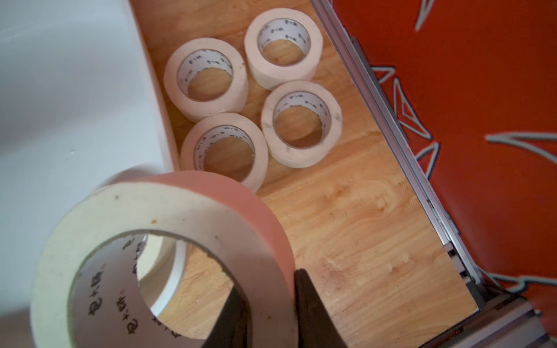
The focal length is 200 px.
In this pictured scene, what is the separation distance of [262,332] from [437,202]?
38.1 cm

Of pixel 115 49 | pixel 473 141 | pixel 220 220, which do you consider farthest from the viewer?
pixel 115 49

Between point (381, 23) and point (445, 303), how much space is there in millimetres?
403

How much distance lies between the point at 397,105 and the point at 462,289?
0.277 m

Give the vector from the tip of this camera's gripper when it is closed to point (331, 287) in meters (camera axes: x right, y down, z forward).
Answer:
(0.079, 0.098, 0.170)

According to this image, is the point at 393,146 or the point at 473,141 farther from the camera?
the point at 393,146

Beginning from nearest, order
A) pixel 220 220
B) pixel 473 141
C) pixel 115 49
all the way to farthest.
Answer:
pixel 220 220, pixel 473 141, pixel 115 49

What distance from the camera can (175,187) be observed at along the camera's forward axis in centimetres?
7.1

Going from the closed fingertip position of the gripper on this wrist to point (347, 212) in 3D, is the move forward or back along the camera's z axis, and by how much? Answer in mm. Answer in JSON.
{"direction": "forward", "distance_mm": 190}

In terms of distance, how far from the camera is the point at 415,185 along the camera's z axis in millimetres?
331

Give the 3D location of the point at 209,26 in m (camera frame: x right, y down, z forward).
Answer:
(-0.111, -0.236, 0.342)

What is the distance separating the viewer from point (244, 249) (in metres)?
0.070

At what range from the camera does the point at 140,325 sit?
0.352 feet

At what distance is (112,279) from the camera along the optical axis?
0.097 metres

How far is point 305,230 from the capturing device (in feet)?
0.913

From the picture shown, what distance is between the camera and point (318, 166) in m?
0.298

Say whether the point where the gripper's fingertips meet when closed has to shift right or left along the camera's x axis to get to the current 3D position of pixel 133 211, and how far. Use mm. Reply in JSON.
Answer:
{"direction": "left", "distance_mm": 53}

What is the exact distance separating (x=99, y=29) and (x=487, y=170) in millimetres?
613

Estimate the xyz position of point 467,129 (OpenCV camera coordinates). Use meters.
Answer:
(0.257, -0.051, 0.257)

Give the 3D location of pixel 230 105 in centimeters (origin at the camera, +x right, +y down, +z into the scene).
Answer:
(-5.9, -8.4, 27.4)

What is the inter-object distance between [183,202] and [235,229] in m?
0.021

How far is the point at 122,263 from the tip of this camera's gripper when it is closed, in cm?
8.0

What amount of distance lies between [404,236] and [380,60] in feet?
0.928

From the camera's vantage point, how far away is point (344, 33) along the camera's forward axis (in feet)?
1.279

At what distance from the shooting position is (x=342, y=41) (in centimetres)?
38.6

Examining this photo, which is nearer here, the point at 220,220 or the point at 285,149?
the point at 220,220

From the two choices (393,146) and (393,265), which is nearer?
(393,265)
